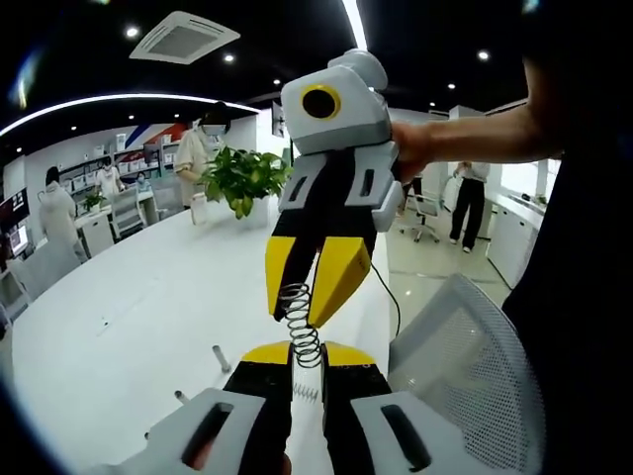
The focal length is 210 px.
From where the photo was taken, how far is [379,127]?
0.121 metres

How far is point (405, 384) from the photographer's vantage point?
25.5 centimetres

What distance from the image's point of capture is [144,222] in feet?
7.495

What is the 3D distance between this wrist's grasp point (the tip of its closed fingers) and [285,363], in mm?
38

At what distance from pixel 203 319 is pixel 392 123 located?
0.447 m

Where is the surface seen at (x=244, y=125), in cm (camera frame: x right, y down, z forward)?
(-197.3, -360.8, 522.4)

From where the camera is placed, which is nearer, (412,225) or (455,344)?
(455,344)

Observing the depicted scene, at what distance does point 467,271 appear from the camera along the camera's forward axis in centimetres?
193.6

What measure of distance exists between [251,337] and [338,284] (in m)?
0.301

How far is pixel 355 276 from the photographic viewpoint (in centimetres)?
10.3

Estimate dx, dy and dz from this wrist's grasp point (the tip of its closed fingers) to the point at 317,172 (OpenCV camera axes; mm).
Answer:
(1, -113, 31)

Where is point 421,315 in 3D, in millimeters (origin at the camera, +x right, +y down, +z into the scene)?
(170, 105, 279)

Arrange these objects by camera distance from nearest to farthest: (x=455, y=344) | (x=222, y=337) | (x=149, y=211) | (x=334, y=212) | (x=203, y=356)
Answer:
(x=334, y=212), (x=455, y=344), (x=203, y=356), (x=222, y=337), (x=149, y=211)

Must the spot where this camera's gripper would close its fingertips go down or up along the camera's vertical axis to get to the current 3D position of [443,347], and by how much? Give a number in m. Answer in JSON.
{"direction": "down", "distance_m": 0.084}

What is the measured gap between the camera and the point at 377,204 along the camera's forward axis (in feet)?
0.359

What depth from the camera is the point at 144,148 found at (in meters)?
2.558

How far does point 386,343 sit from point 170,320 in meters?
0.427

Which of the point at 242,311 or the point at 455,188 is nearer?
the point at 242,311

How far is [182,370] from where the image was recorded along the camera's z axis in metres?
0.248

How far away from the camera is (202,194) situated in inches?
33.75

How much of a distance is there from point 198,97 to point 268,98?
1914 mm

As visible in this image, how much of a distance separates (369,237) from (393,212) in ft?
0.083

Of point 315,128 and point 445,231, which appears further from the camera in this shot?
point 445,231

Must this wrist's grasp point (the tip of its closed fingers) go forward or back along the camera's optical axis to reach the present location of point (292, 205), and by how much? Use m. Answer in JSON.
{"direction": "forward", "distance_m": 0.023}

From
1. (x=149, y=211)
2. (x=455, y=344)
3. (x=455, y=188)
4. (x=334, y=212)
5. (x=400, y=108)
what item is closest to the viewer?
(x=334, y=212)

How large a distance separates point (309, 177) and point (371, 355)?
289 millimetres

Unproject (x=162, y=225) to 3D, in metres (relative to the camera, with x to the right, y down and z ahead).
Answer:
(-0.818, -0.120, 0.938)
